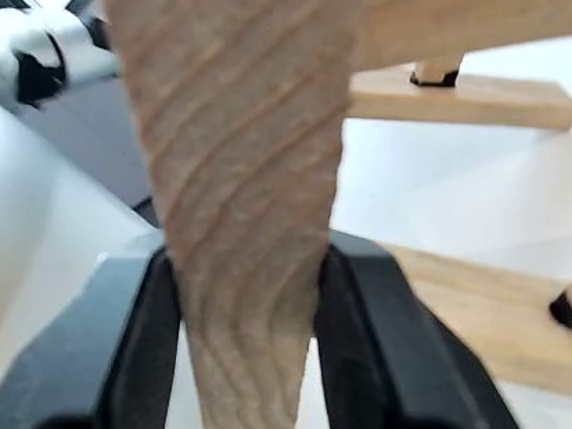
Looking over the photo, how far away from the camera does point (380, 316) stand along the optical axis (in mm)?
66

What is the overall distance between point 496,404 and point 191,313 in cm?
5.4

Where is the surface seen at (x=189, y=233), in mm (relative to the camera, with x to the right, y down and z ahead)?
(-17, 3, 74)

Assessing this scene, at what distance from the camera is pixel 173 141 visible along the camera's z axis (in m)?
0.067

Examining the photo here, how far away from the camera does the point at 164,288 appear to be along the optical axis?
0.243 ft

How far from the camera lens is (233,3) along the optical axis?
0.191 ft

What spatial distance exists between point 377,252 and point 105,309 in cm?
4.8

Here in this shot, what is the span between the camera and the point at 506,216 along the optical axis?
0.298 m

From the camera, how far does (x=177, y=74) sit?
6.3 centimetres

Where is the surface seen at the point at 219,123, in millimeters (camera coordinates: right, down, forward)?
(-11, -14, 66)

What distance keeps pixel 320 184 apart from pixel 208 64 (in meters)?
0.026

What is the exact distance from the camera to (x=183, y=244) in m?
0.075

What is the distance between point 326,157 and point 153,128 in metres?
0.028

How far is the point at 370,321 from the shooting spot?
0.065m
